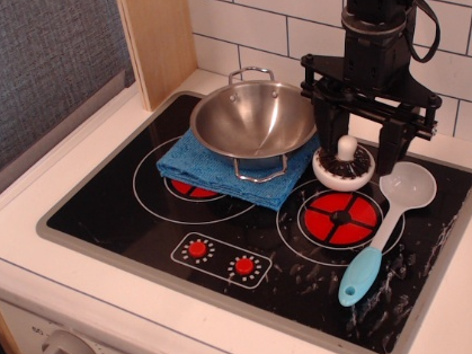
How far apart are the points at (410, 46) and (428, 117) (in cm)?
5.3
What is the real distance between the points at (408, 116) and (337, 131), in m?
0.07
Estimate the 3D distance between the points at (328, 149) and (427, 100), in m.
0.09
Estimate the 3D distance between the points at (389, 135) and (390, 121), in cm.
1.1
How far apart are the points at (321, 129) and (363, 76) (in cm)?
6.0
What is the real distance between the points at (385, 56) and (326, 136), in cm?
8.3
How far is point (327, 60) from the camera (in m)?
0.47
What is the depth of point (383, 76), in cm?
43.8
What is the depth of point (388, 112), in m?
0.46
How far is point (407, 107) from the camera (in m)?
0.45
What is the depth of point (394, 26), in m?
0.41
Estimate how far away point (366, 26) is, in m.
0.41
